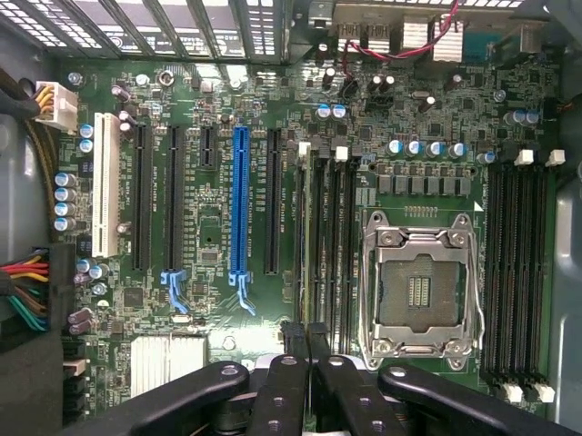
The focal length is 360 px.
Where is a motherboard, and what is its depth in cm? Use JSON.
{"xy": [310, 191], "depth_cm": 23.0}
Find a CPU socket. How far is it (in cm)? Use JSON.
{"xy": [419, 283], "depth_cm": 23.2}
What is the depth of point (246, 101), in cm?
22.9
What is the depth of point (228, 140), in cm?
22.9
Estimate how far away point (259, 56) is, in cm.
21.8
